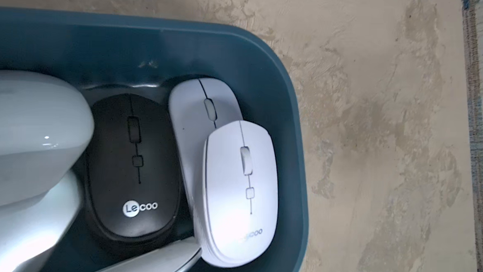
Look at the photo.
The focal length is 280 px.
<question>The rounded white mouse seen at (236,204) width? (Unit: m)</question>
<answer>0.056 m</answer>
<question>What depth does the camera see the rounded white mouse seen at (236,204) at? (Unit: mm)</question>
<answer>181 mm</answer>
